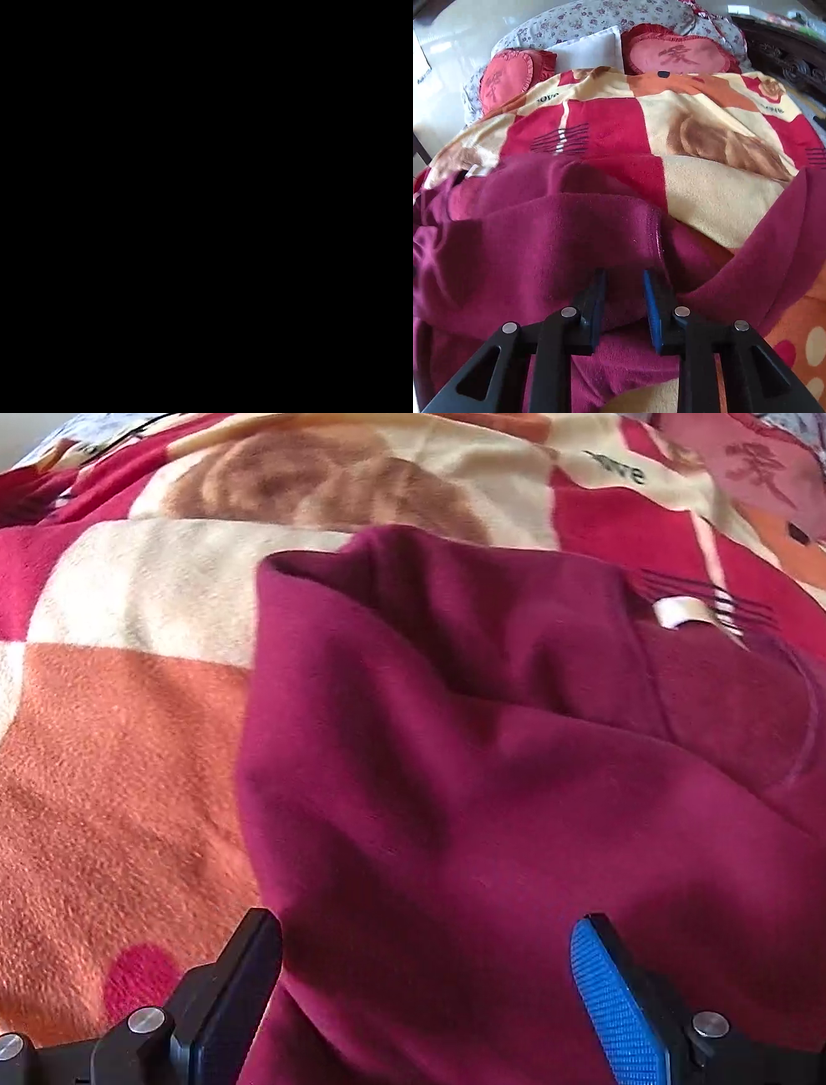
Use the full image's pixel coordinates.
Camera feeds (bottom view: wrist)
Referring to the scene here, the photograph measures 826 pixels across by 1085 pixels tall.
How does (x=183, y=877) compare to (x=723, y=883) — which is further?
(x=183, y=877)

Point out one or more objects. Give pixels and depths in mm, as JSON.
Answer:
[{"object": "white neck label", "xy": [676, 612], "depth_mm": 202}, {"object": "maroon fleece garment", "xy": [514, 769], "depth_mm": 140}]

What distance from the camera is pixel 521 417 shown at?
14.51 inches

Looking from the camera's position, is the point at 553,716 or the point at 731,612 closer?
the point at 553,716

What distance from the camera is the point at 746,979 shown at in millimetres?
116

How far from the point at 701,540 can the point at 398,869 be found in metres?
0.363

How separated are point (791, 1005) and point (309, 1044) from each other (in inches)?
5.63

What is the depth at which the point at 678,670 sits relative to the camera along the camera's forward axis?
179 millimetres

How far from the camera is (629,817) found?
14.2cm

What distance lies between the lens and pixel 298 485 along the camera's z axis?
0.835ft

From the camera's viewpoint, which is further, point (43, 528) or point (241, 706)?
point (43, 528)

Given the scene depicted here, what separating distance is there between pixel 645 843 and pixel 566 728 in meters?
0.041

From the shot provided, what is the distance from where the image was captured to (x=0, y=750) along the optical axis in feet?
0.513

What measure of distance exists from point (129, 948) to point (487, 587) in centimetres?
16.9

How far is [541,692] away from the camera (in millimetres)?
159

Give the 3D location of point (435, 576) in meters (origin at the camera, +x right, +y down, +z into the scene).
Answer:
(0.007, -0.058, 0.165)

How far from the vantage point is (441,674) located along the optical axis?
0.496ft

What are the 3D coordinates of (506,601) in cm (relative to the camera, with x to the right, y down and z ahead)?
(3.2, -5.2, 17.2)
